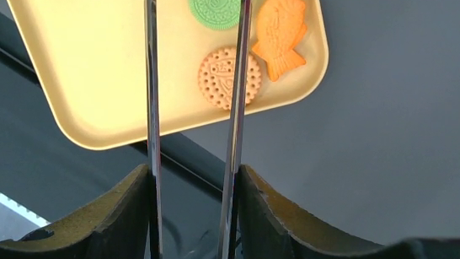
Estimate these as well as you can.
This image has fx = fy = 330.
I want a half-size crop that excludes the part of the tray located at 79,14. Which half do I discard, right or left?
left
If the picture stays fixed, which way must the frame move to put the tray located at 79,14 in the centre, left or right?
left
